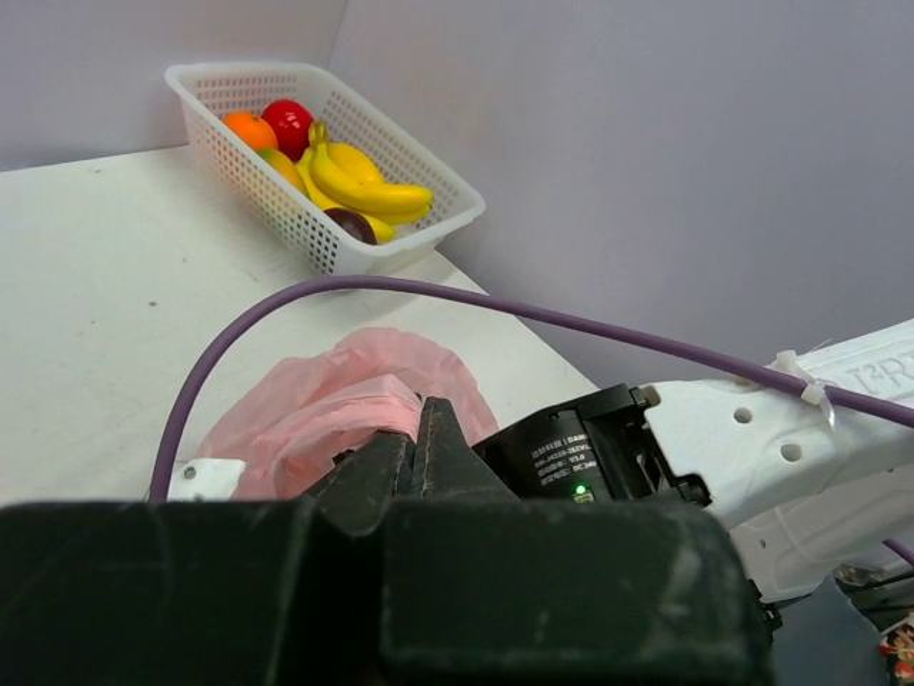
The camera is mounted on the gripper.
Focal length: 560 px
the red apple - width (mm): 64
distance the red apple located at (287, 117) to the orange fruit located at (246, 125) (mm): 69
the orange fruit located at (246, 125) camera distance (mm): 673
